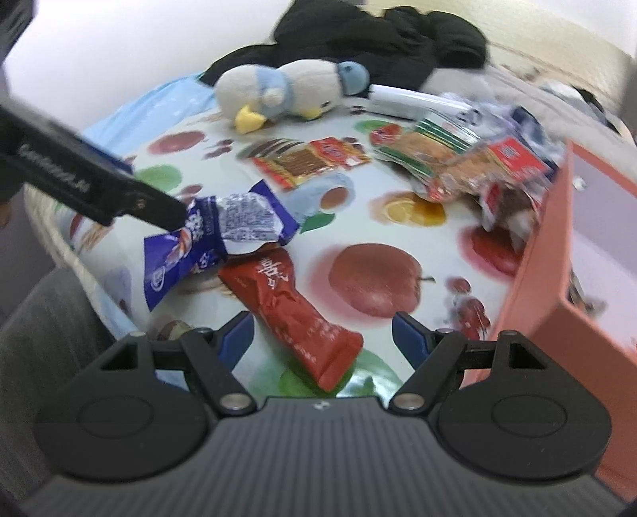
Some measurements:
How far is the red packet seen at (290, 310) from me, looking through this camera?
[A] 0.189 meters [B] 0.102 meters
A
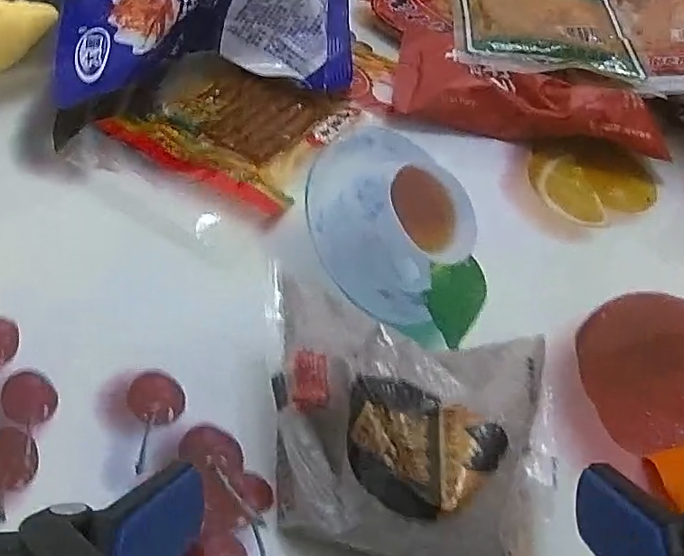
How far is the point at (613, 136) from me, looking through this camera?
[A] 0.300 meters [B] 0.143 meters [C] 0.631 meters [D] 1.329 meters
A
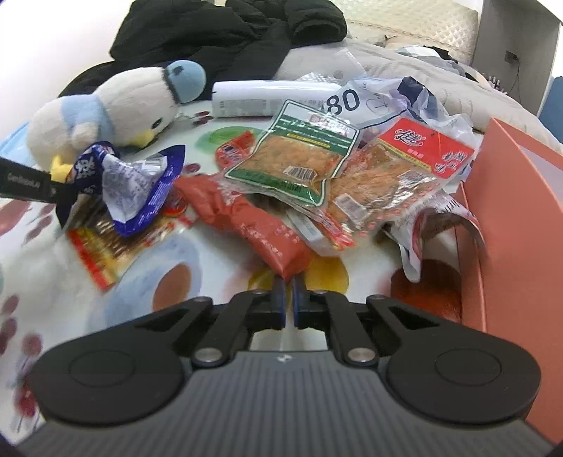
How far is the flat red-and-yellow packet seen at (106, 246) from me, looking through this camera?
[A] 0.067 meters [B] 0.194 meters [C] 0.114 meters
B
